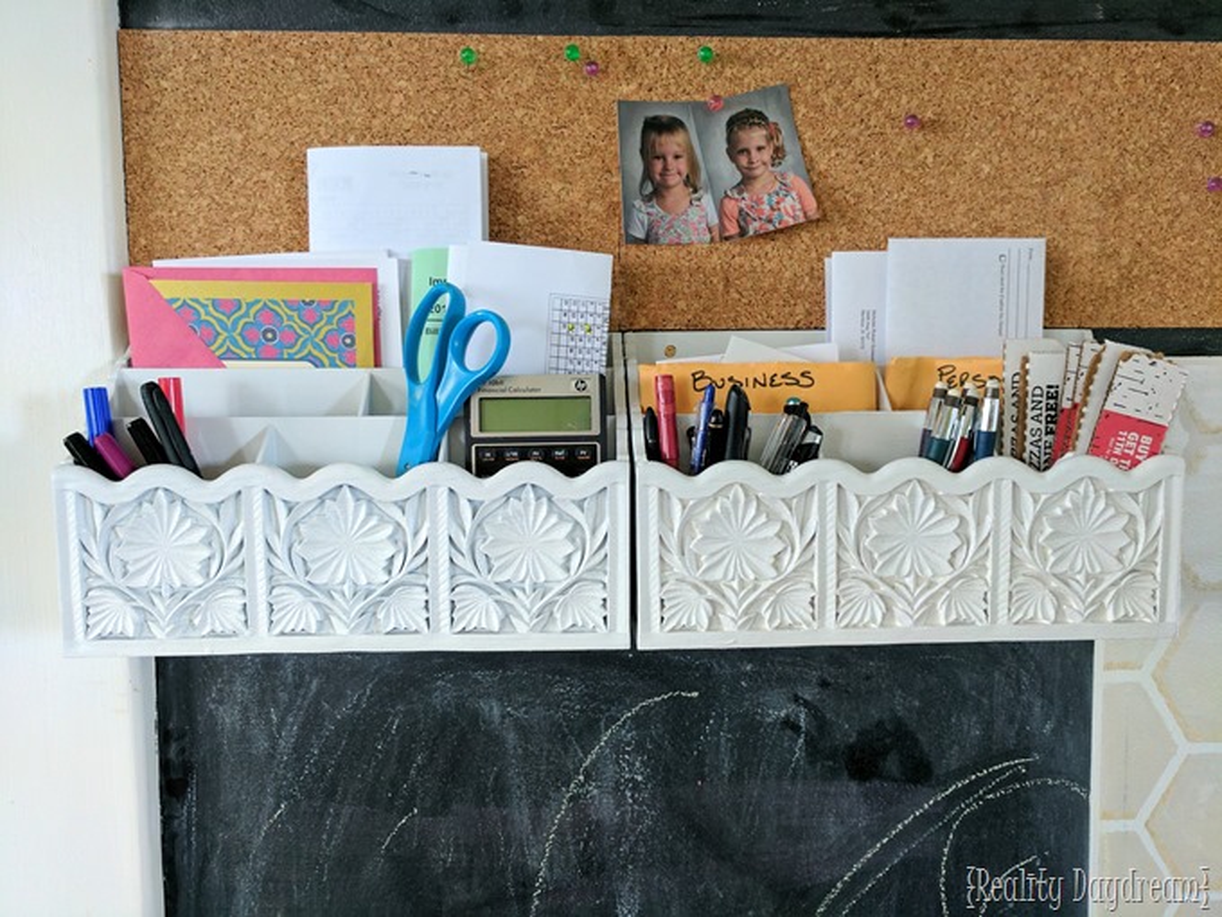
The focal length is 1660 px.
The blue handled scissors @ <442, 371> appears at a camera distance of 1.022 metres.
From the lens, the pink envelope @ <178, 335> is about 1.064 metres away.
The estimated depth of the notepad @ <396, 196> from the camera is 1.094 metres.
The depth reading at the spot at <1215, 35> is 1.138 metres.
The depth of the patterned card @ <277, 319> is 1.065 metres.
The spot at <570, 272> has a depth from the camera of 1.081 metres.
